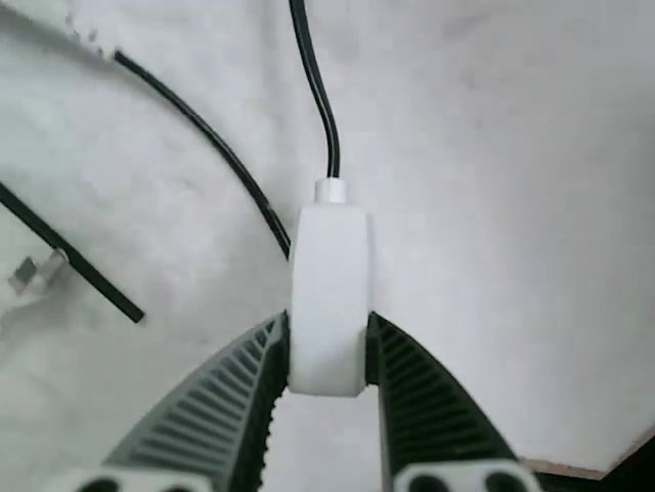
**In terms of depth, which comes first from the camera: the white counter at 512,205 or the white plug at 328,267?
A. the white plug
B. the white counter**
A

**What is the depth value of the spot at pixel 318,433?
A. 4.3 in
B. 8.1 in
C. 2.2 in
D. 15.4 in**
B

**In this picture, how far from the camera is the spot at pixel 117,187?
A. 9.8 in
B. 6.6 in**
B

